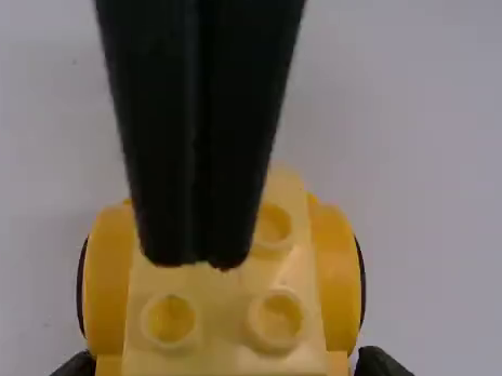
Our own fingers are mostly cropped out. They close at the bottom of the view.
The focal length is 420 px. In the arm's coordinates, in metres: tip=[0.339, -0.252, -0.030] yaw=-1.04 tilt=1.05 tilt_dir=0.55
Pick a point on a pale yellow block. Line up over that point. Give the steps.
Pale yellow block: at (223, 335)
Going straight down, the gripper lands at: (228, 373)
Offset right in the picture ≈ 0.000 m
Offset up in the picture ≈ -0.002 m
Picture right, in the arm's axes = (cos(yaw), sin(yaw)) = (cos(-1.04), sin(-1.04)) = (0.506, -0.862)
Picture up, in the arm's axes = (-sin(yaw), cos(yaw)) = (0.862, 0.506)
Move = offset right × picture right + offset up × picture up = 0.000 × (0.506, -0.862) + (-0.002) × (0.862, 0.506) = (-0.002, -0.001) m
New position = tip + move = (0.339, -0.252) + (-0.002, -0.001) = (0.337, -0.253) m
Distance to move = √((-0.002)² + (-0.001)²) = 0.002 m
Lined up before the move (within 0.02 m)? 0.002 < 0.02, so yes
